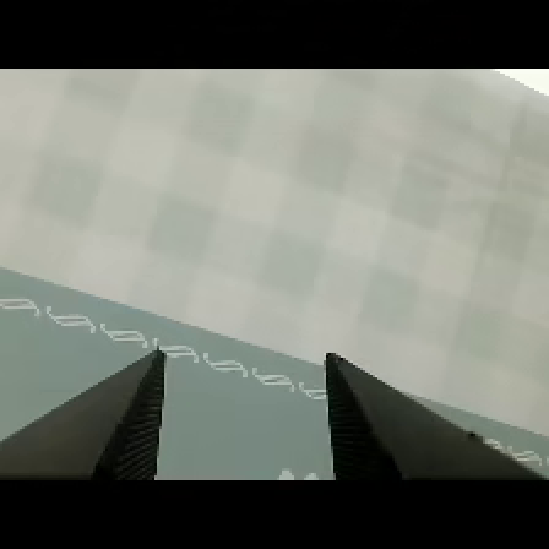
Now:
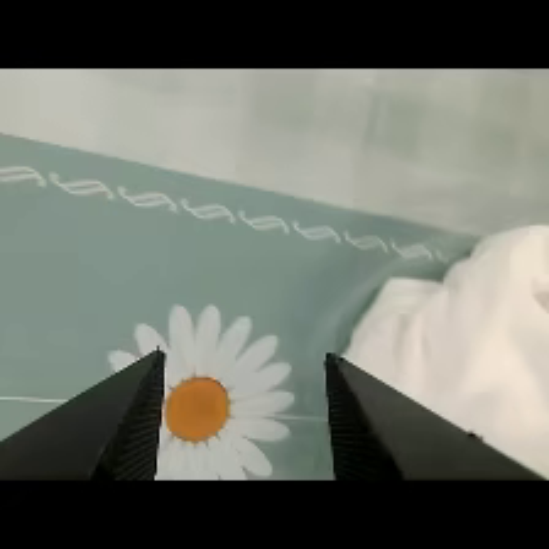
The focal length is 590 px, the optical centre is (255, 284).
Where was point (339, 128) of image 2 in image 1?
[437, 336]
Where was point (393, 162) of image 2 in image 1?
[481, 368]
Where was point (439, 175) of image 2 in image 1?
[521, 382]
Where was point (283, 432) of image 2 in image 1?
out of view
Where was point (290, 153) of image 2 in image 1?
[395, 353]
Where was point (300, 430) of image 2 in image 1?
out of view
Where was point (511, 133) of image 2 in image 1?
out of view
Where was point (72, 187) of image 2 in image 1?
[222, 366]
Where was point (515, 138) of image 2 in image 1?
out of view
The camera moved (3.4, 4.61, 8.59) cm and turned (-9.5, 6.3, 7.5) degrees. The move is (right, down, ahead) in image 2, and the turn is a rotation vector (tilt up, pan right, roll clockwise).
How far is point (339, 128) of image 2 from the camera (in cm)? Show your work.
In image 1: (437, 336)
Lens distortion: small
Corrected for the turn = (437, 336) rotated by (9.5, -6.3, -7.5) degrees = (367, 219)
Parallax in y = 219 - 128 = 91 px
Pixels from centre = 219 - 284 = -65 px
Depth = (focal length × move down - pixels from centre × move ahead) / parallax = (590 × 4.61 - (-65) × 8.59) / 91 = (2719.9 - (-558.35)) / 91 = 3278.25 / 91 = 36.0 cm
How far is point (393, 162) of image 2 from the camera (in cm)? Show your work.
In image 1: (481, 368)
Lens distortion: small
Corrected for the turn = (481, 368) rotated by (9.5, -6.3, -7.5) degrees = (411, 244)
Parallax in y = 244 - 162 = 82 px
Pixels from centre = 244 - 284 = -40 px
Depth = (focal length × move down - pixels from centre × move ahead) / parallax = (590 × 4.61 - (-40) × 8.59) / 82 = (2719.9 - (-343.6)) / 82 = 3063.5 / 82 = 37.4 cm
